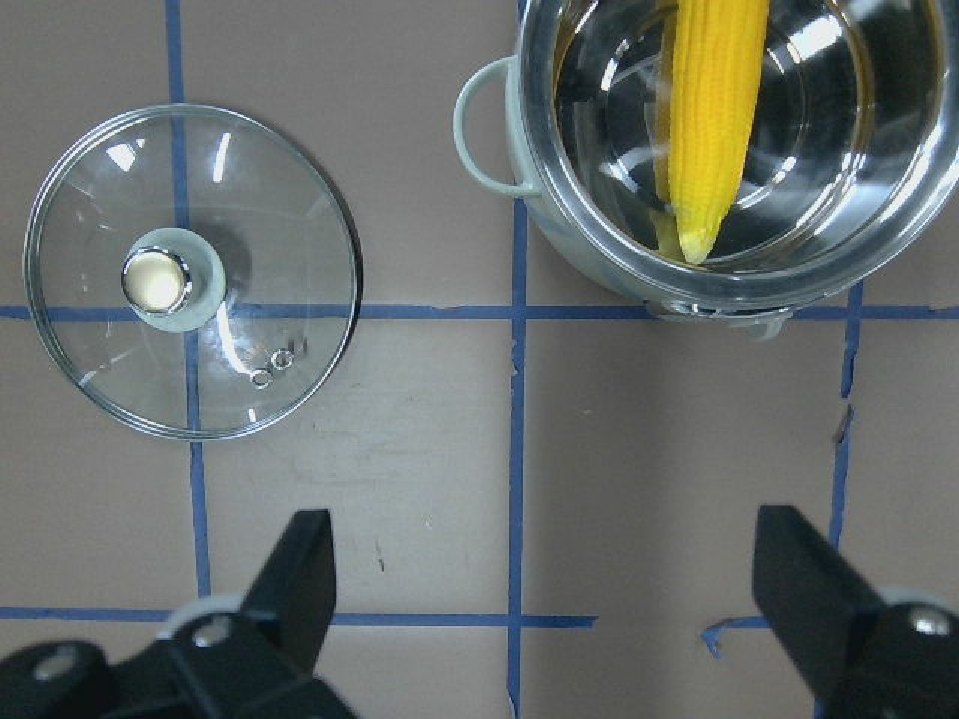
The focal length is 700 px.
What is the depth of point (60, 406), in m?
0.495
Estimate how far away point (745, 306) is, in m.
0.354
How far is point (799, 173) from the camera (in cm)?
43.7
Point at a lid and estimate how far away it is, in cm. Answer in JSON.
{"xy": [194, 271], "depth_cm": 44.9}
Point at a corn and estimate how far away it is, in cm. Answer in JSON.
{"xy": [714, 120], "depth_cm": 39.0}
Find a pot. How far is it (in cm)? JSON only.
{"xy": [528, 144], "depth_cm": 33.9}
